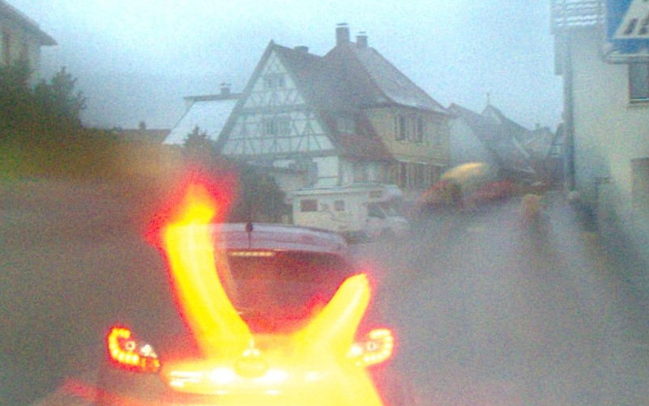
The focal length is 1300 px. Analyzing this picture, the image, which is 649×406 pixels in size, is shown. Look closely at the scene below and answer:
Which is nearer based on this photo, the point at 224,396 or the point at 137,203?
the point at 224,396

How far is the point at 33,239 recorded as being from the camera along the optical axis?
2575 centimetres

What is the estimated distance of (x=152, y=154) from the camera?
108ft

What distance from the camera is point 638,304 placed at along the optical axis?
18891mm

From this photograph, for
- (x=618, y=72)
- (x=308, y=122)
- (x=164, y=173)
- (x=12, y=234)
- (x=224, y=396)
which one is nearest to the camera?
(x=224, y=396)

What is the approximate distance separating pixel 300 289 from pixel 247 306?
290mm

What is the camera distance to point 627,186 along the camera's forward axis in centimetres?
3387

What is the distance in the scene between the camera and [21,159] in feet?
84.4

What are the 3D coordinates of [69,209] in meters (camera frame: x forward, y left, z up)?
(27.05, 5.36, -0.13)

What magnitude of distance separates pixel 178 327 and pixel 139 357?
0.84 feet

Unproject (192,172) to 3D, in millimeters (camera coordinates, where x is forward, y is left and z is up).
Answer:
(35723, 3648, 793)

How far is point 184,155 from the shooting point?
116 feet

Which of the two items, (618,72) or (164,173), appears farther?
(164,173)

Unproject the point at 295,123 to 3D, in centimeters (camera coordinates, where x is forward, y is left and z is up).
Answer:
(7374, 165, 434)

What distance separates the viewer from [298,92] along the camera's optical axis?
7356 centimetres

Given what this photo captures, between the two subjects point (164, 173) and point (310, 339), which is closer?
point (310, 339)

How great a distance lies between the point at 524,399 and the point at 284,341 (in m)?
4.86

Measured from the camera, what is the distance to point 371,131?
3125 inches

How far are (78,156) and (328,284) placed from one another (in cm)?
2139

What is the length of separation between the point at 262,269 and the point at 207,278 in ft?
0.91

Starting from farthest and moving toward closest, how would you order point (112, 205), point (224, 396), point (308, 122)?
point (308, 122) > point (112, 205) > point (224, 396)

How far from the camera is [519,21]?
9.20 m

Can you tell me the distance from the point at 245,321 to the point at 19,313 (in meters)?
15.7
